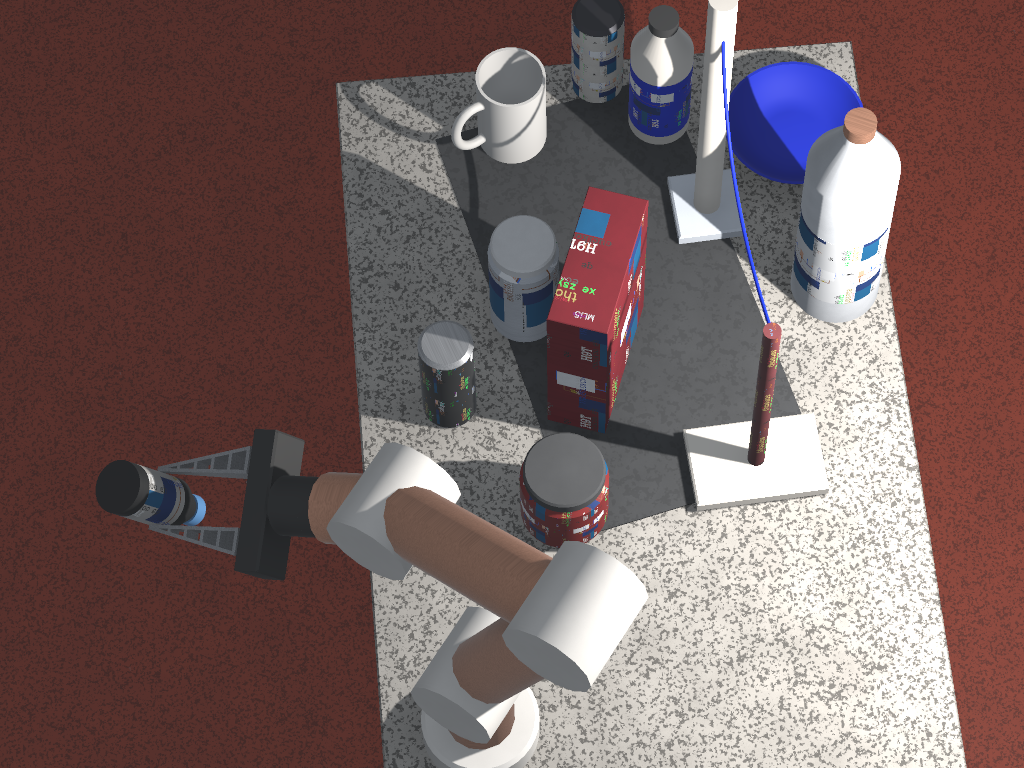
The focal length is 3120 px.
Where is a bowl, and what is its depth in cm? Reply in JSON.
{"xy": [786, 116], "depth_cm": 320.5}
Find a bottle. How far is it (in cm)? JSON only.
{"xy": [147, 495], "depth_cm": 284.3}
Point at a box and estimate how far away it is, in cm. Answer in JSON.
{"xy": [596, 309], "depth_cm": 286.9}
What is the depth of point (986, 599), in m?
3.709
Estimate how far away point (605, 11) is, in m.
3.109
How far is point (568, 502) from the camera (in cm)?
291.2
